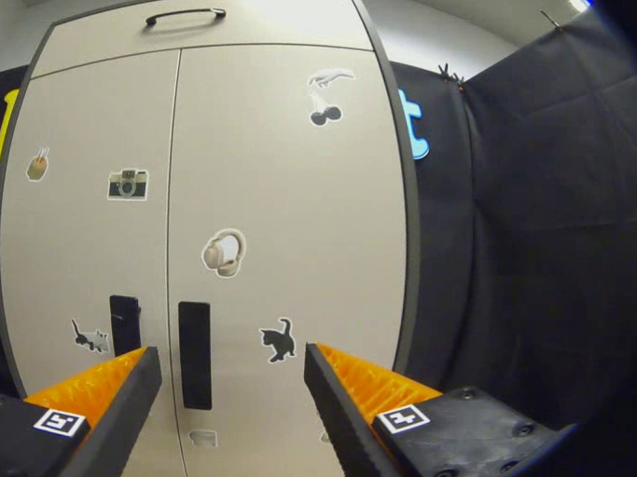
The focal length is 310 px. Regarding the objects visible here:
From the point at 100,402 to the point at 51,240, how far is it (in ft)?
1.114

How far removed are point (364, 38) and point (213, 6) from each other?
242 mm

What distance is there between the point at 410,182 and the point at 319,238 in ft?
0.420

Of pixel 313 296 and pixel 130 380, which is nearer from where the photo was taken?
pixel 130 380

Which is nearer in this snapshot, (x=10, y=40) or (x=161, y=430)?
(x=161, y=430)

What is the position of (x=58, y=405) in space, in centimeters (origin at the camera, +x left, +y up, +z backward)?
(8.4, -7.4, -6.0)

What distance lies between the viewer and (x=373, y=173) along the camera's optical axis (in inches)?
12.93

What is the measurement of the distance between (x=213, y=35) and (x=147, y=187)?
0.884 feet

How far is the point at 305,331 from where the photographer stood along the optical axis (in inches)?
12.34

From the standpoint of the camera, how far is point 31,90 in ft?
0.790

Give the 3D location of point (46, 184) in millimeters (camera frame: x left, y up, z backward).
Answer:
(356, 77, -269)

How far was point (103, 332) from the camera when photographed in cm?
28.4

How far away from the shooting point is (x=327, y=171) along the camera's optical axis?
0.321 meters

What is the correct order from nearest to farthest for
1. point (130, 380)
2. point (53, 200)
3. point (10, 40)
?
1. point (130, 380)
2. point (53, 200)
3. point (10, 40)

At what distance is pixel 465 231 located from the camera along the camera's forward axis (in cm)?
97.5

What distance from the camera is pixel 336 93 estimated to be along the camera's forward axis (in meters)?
0.327

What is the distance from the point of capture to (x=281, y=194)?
31.2 cm

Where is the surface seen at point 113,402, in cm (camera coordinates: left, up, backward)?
(7.0, -7.5, -7.8)

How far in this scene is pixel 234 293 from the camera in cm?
30.4

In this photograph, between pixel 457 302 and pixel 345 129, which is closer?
pixel 345 129

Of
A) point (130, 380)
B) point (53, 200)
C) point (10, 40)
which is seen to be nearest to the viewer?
point (130, 380)

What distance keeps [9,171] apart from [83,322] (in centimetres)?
27.5

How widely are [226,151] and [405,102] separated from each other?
90.2 centimetres
